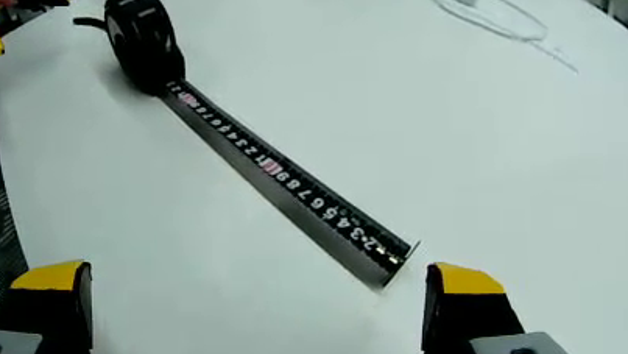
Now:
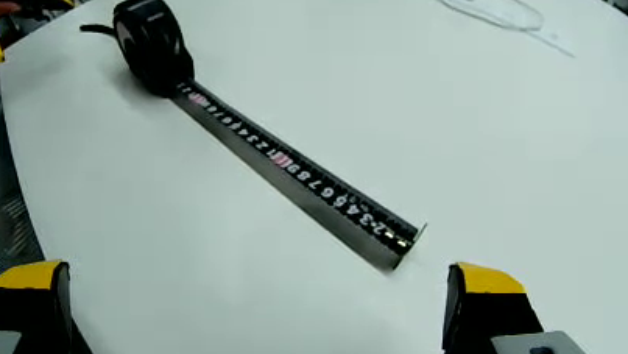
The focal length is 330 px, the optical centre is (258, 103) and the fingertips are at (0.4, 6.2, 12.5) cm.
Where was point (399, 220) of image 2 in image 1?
[392, 236]
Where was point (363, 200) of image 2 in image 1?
[355, 213]
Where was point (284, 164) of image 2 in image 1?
[273, 171]
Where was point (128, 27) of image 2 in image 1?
[119, 22]
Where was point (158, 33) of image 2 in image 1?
[148, 29]
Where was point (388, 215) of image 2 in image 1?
[380, 230]
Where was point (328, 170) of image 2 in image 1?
[319, 180]
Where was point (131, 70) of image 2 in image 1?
[121, 67]
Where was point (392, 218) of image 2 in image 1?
[384, 233]
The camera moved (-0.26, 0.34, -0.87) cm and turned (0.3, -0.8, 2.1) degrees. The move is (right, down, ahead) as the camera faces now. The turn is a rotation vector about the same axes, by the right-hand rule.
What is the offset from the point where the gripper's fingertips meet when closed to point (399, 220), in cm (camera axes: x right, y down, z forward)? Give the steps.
In image 1: (392, 236)
Lens distortion: significant, but it mostly cancels in the depth
With the camera's turn undone = (392, 236) rotated by (-0.3, 0.8, -2.1) degrees = (403, 234)
Disparity in y = 234 − 220 = 14 px
Pixels from centre = 234 − 103 = 131 px
Depth = (focal length × move down − pixels from centre × move ahead) ÷ disparity = (330 × 0.34 − 131 × (-0.87)) ÷ 14 = (112.2 − (-113.97)) ÷ 14 = 226.17 ÷ 14 = 16.2 cm
Right of the camera ≈ 7.7 cm
Down from the camera ≈ 6.4 cm
From the fingertips = (right, down, depth) − fingertips = (7.7, 6.4, 16.2) − (0.4, 6.2, 12.5) = (7.3, 0.2, 3.7) cm
Would the fingertips close on that exact spot? no
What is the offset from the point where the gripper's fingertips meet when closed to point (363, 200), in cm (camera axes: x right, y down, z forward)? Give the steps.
In image 1: (355, 213)
Lens distortion: small
With the camera's turn undone = (355, 213) rotated by (-0.3, 0.8, -2.1) degrees = (364, 212)
Disparity in y = 212 − 200 = 12 px
Pixels from centre = 212 − 103 = 109 px
Depth = (focal length × move down − pixels from centre × move ahead) ÷ disparity = (330 × 0.34 − 109 × (-0.87)) ÷ 12 = (112.2 − (-94.83)) ÷ 12 = 207.03 ÷ 12 = 17.3 cm
Right of the camera ≈ 5.8 cm
Down from the camera ≈ 5.4 cm
From the fingertips = (right, down, depth) − fingertips = (5.8, 5.4, 17.3) − (0.4, 6.2, 12.5) = (5.4, -0.8, 4.8) cm
Would the fingertips close on that exact spot? no
